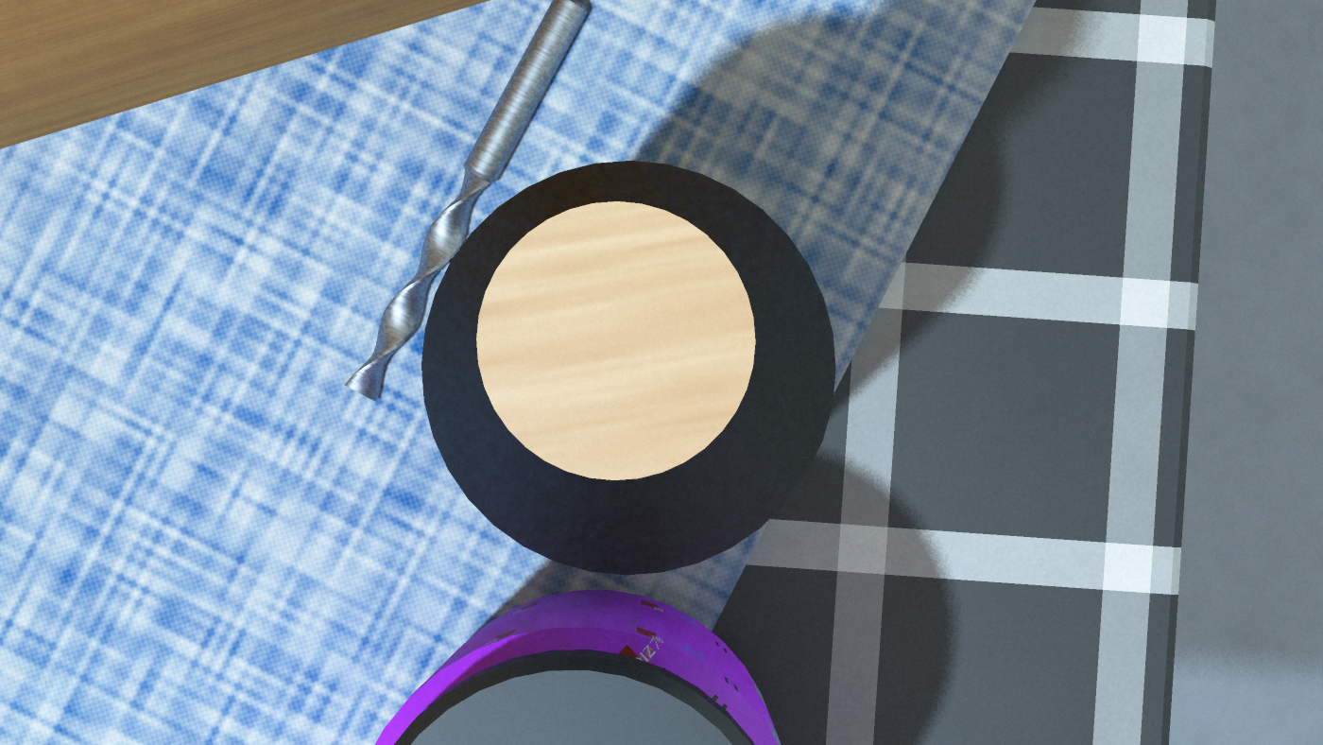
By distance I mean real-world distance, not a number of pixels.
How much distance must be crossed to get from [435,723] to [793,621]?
14.2 cm

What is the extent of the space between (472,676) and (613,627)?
0.029 metres

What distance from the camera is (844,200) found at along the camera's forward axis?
500mm

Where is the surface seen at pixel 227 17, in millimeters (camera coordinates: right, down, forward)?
(-77, -63, 445)

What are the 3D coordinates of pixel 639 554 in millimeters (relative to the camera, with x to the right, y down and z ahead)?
(-3, 26, 352)

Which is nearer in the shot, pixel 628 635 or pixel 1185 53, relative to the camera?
pixel 628 635

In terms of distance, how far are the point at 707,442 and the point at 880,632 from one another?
9.42 inches

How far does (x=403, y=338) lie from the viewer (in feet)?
1.620

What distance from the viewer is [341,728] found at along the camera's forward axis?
1.632 ft

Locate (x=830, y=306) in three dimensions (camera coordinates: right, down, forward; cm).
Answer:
(3.4, -1.3, 50.0)

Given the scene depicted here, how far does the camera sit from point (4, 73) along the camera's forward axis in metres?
0.436

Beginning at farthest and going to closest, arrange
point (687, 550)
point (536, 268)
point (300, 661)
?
1. point (300, 661)
2. point (687, 550)
3. point (536, 268)

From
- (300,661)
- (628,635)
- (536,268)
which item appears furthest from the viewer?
(300,661)

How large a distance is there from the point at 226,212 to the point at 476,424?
0.177 m

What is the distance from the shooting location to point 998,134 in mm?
503

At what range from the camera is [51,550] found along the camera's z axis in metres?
0.499

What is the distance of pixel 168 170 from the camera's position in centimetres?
50.1

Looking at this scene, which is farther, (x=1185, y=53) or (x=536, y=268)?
(x=1185, y=53)

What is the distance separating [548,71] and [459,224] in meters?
0.035

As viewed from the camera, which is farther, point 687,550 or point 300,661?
point 300,661

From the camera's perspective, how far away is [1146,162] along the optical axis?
1.649 feet

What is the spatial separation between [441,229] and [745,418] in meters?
0.180

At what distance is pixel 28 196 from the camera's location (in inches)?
19.71
